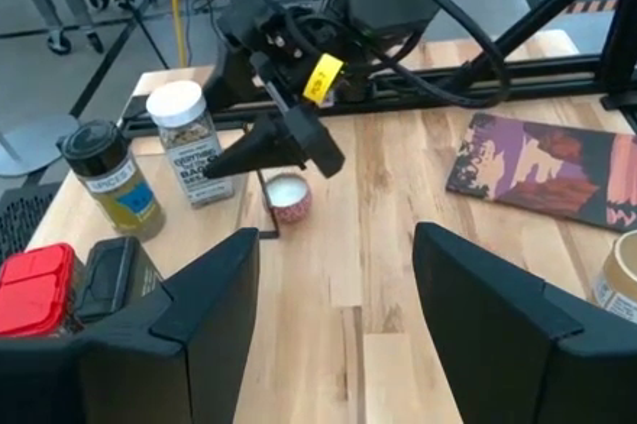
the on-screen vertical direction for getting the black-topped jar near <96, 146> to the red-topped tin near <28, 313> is down
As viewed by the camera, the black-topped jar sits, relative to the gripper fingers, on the left.
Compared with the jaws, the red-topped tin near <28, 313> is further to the left in the image.
